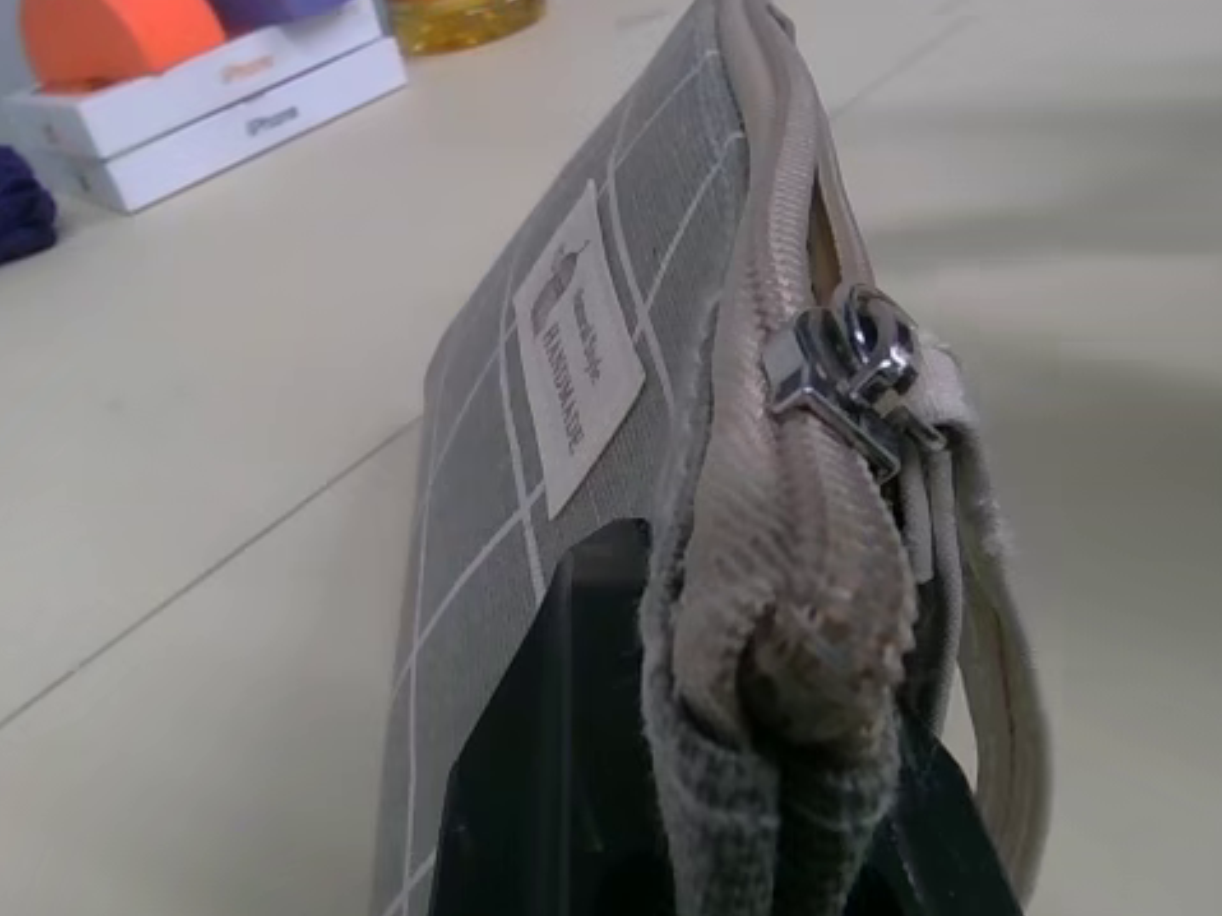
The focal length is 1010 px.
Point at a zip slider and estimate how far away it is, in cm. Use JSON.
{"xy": [845, 363], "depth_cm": 6.9}
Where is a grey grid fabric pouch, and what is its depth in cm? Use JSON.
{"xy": [789, 572], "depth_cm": 5.8}
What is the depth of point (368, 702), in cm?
19.3
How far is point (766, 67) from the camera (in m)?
0.121
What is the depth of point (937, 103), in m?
0.378
